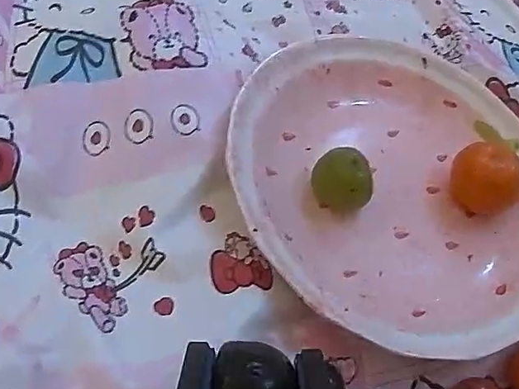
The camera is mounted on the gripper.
If paper is unrolled rightward across the image from beyond both, which of the small orange near (487,177) or the green grape near (342,179) vanishes under it second? Answer: the small orange
Which way should a virtual pan shift the view, right or left, so that the cloth near (2,282) drifts toward the edge? Answer: right
If the camera were centred on the green grape near (342,179) and should pan to centre the small orange near (487,177), which pan direction would be an error, left or right? Answer: left
